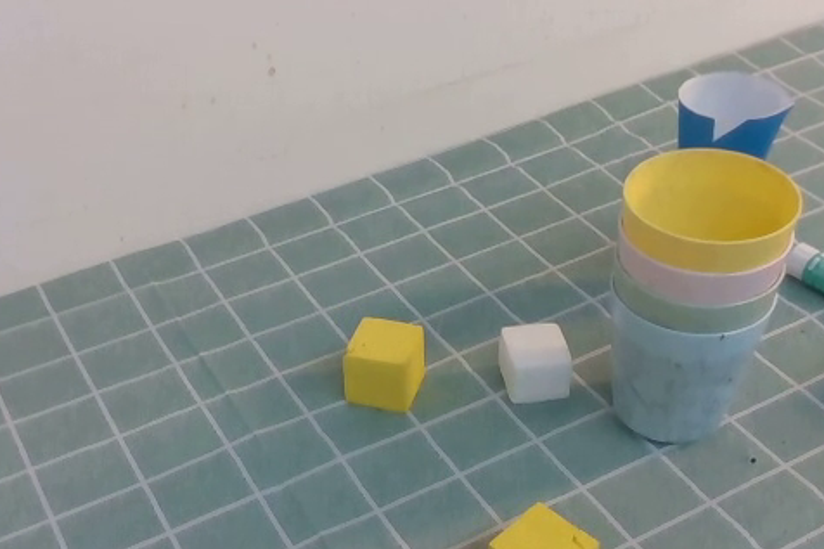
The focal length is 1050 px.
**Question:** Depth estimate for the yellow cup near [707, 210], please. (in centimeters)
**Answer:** 51 centimeters

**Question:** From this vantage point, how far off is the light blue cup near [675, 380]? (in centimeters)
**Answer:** 51 centimeters

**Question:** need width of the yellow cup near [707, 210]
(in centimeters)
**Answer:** 8 centimeters

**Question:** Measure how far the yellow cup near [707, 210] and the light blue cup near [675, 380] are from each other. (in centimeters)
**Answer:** 8 centimeters

